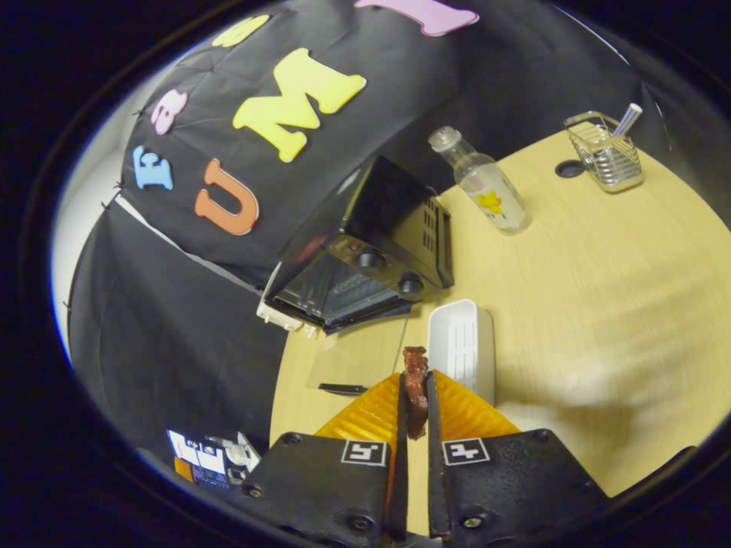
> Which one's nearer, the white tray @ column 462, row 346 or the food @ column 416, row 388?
food
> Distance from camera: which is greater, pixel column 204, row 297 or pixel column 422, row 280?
pixel column 204, row 297
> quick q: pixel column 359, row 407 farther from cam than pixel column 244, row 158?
No.
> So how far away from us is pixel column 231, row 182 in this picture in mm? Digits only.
735
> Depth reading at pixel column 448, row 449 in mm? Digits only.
55
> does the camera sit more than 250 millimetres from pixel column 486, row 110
Yes.
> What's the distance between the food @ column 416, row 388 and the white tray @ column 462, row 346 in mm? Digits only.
175
